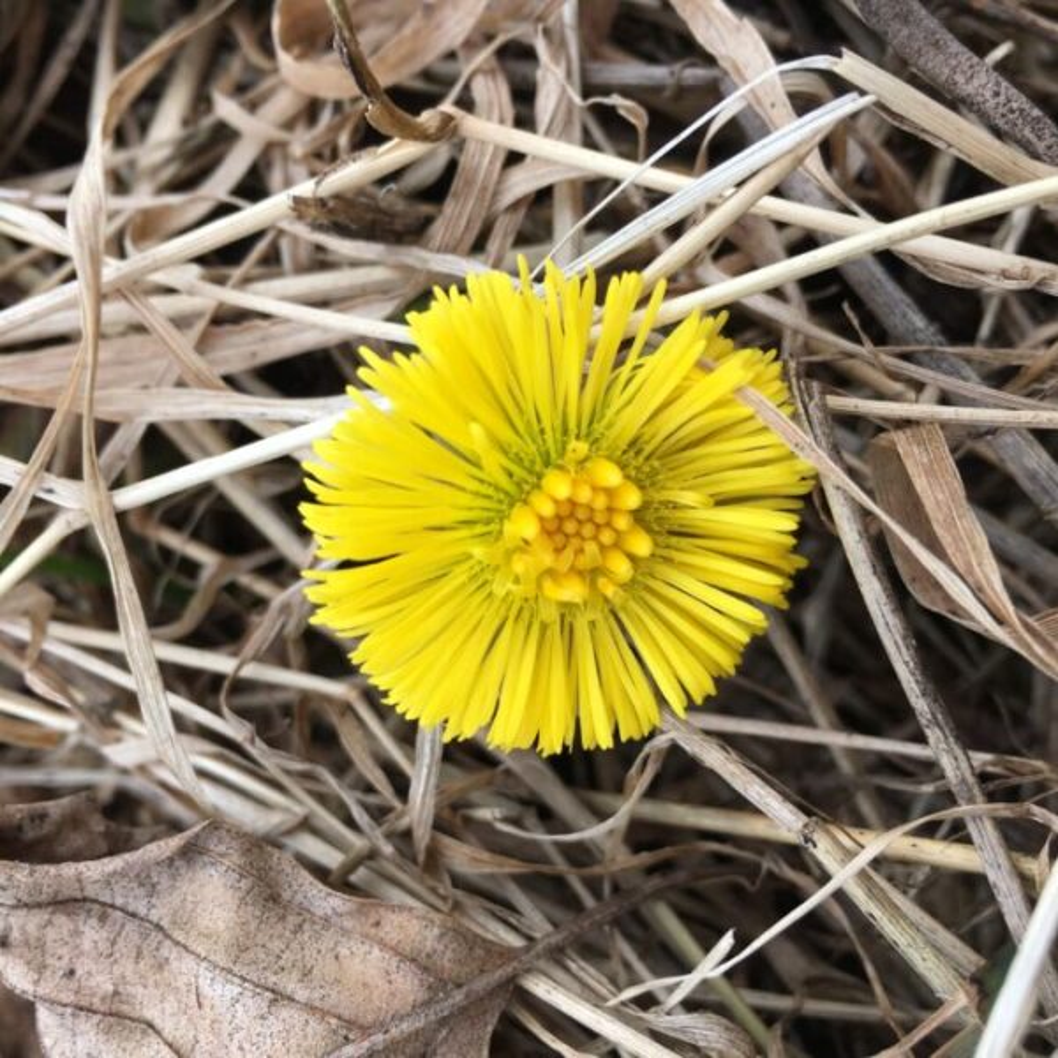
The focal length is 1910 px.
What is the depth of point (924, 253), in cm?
11.2
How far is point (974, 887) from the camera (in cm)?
12.8
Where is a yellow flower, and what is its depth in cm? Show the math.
Position in the image: (552, 512)
Edge pixels: (316, 621), (789, 402)
Size in pixels = √((789 − 316)² + (621 − 402)²) = 521 px
Physical size ≈ 2.9 cm
Depth = focal length × physical size ÷ size in pixels = 1910 × 2.9 ÷ 521 = 10.6 cm
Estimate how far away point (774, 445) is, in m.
0.108
